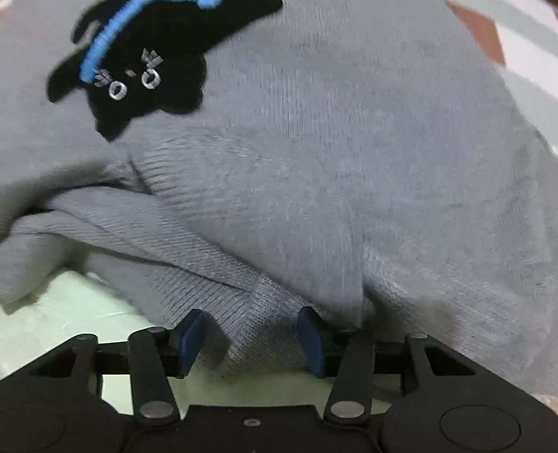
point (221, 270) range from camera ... 5.4 in
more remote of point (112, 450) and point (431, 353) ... point (431, 353)
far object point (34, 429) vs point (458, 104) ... point (458, 104)
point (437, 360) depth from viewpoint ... 3.1 in
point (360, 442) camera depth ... 1.8 in
